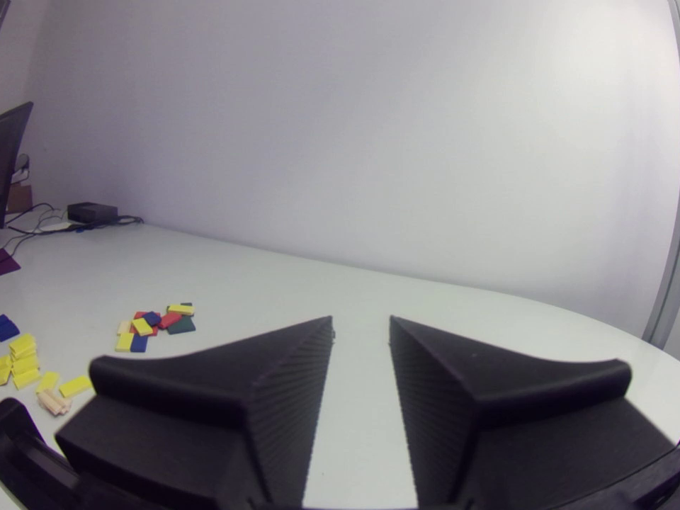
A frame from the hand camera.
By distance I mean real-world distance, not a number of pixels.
How far apart, point to point, are the spot at pixel <216, 323> and the spot at pixel <247, 69>?
Answer: My estimate is 0.69 m.
Work out how far the spot at pixel <380, 298> is from the spot at pixel <412, 168>.
Answer: The distance is about 0.32 m.
How much farther than the spot at pixel <288, 312> is the spot at pixel <422, 237> from the camera?
Answer: I'd say 0.23 m.
From the camera's point of view, is the spot at pixel <358, 282> or the spot at pixel <216, 323> farther away?
Answer: The spot at pixel <358, 282> sits farther back.
